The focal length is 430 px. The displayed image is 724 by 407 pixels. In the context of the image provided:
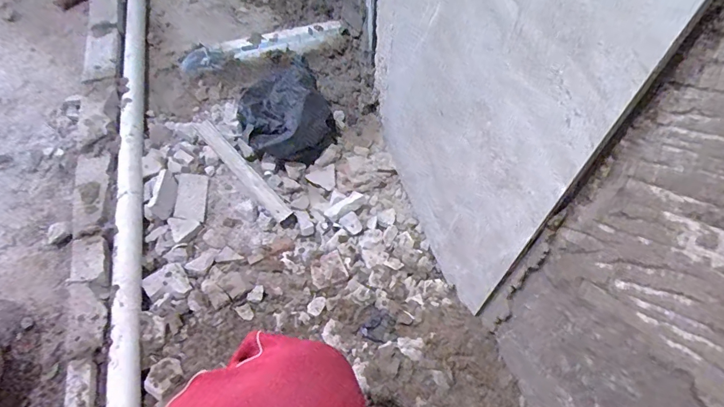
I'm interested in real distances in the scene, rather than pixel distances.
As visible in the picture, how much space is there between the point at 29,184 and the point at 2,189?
62 mm

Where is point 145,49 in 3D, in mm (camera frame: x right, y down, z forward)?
(-632, -448, 1244)

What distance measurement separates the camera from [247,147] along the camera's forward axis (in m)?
0.96

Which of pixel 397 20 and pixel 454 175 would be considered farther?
pixel 397 20

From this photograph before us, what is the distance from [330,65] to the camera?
114.1 cm

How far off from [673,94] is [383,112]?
2.445 feet

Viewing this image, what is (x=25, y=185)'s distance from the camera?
0.98 m

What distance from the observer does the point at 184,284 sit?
0.80 meters

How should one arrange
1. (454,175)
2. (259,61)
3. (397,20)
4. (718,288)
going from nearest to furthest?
(718,288) → (454,175) → (397,20) → (259,61)

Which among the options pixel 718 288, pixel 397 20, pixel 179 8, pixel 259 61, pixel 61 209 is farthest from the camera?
pixel 179 8

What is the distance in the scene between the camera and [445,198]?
0.71 metres

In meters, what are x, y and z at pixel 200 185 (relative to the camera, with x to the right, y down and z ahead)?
(-0.353, -0.040, 0.934)

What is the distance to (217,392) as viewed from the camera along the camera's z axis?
0.34m

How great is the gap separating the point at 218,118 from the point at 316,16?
1.366ft

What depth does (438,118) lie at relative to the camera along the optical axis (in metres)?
0.66

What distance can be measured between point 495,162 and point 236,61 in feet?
2.70

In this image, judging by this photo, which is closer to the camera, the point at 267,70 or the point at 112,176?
the point at 112,176

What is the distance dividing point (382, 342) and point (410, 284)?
0.13 metres

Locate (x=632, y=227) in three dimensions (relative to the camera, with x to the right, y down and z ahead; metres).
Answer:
(0.227, 0.020, 0.358)

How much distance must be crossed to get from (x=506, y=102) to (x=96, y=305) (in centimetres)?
73.5

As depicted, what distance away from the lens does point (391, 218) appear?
2.933 feet

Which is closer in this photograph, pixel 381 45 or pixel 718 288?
pixel 718 288

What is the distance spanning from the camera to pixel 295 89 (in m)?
0.96
